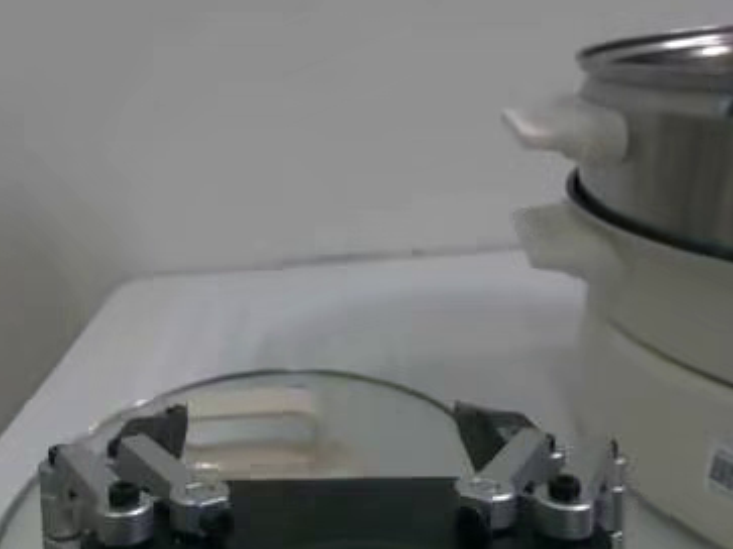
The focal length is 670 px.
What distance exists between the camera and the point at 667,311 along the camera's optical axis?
0.306 m

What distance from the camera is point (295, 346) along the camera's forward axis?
54.4cm

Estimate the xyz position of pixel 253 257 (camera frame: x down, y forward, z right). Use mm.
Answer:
(-19, 713, -125)

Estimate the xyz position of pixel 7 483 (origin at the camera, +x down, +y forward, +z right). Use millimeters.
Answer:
(130, 391, -224)

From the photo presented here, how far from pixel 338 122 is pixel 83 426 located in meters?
0.379

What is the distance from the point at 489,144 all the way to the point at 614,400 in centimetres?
38.2

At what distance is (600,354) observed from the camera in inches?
14.25

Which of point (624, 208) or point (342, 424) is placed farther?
point (342, 424)

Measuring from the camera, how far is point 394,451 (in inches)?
15.93

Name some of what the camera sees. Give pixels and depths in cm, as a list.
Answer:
- cover (245, 424): 33.0 cm

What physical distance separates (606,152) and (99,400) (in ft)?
1.241

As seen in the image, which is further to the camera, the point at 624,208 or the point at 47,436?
the point at 47,436

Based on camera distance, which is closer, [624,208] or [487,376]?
[624,208]

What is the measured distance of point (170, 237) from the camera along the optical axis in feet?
2.291

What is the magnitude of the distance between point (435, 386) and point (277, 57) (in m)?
0.357

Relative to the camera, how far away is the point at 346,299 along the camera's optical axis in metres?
0.627

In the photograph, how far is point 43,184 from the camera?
0.668 m

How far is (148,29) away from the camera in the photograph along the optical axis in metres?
0.620
